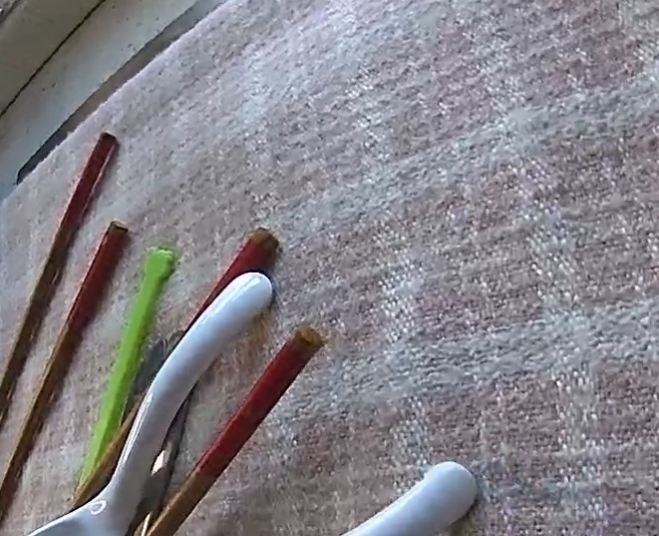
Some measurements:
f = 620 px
Find the depth of the spot at pixel (96, 280). [cm] 23.2 centimetres.
Find the depth of the spot at pixel (55, 137). [cm] 38.1 centimetres.
Find the depth of the spot at pixel (484, 533). [cm] 11.6 centimetres.
Find the depth of the spot at pixel (591, 456). [cm] 10.7 centimetres.
